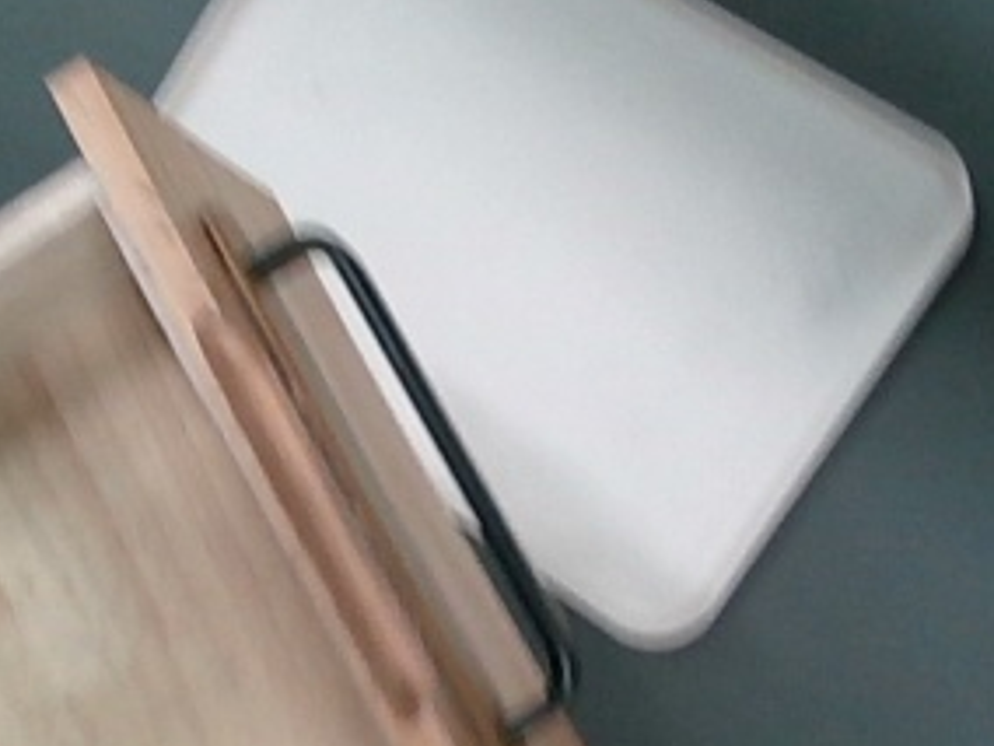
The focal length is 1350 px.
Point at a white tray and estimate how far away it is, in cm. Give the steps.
Pixel: (652, 239)
Endpoints: (194, 35), (842, 425)
Size in the image = √((842 − 194)² + (425 − 35)²) = 756 px
Real size ≈ 37.8 cm
Distance = focal length × real size ÷ size in the image = 1350 × 37.8 ÷ 756 = 67.5 cm
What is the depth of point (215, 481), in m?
0.450
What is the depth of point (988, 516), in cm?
60.7
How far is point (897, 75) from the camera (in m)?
0.617
